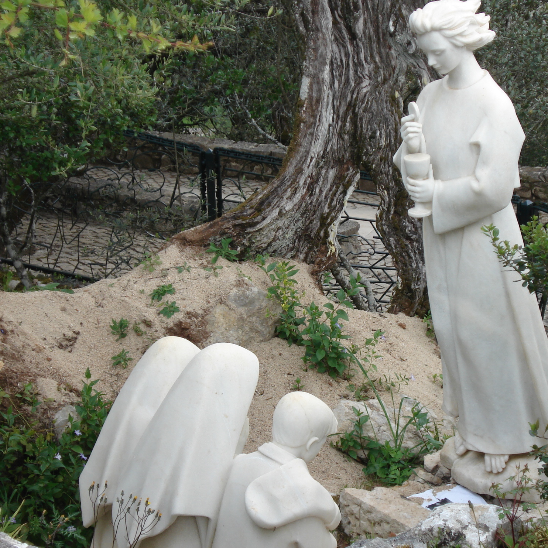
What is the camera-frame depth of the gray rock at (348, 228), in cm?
845.3
